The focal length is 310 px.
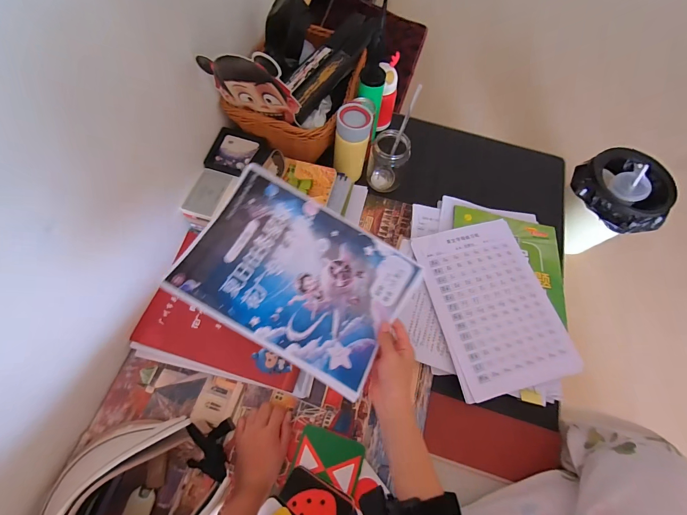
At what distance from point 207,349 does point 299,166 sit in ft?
1.186

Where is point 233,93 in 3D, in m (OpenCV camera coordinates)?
(-0.185, -0.276, 0.530)

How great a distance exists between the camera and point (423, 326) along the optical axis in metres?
0.540

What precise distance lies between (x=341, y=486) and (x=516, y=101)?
1.610 m

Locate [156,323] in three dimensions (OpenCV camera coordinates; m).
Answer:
(-0.309, 0.109, 0.522)

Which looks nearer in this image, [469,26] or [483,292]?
[483,292]

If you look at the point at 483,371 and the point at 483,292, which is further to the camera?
the point at 483,292

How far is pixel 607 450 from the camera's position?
420mm

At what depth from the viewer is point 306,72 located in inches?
22.84

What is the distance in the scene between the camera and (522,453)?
509mm

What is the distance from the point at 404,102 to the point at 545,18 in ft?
2.380

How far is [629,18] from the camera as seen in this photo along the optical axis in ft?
3.633

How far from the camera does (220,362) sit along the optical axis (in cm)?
51.8

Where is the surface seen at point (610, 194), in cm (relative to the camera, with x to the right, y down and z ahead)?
(68.7, -16.1, 81.0)

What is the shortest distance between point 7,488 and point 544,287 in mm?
810

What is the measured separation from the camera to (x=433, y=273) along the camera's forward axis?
22.34 inches

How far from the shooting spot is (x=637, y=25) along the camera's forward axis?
1.090m

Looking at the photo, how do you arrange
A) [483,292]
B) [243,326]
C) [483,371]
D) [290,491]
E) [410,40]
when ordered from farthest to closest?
[410,40] → [483,292] → [483,371] → [290,491] → [243,326]

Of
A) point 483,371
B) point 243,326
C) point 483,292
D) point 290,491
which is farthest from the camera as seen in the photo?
point 483,292

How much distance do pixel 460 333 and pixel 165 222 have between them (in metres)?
0.517

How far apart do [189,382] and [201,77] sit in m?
0.486

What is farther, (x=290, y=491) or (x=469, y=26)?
(x=469, y=26)

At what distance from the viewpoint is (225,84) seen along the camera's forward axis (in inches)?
20.29
